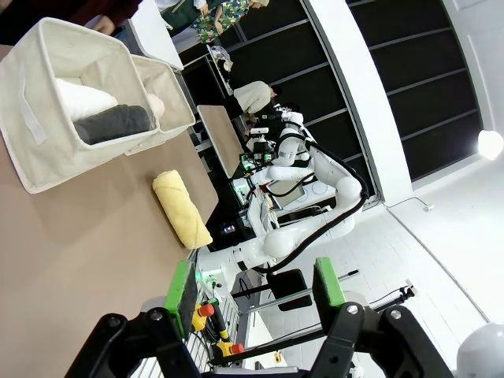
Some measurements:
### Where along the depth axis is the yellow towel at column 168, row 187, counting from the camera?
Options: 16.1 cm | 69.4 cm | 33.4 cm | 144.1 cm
69.4 cm

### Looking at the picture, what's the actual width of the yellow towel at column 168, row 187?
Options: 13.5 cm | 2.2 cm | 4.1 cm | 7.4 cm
7.4 cm

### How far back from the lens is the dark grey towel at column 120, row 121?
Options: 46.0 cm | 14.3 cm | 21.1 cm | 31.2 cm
46.0 cm

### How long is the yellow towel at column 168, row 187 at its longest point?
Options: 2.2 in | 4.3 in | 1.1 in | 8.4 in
8.4 in

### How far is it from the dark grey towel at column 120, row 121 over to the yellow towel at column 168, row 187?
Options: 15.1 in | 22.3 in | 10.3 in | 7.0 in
10.3 in

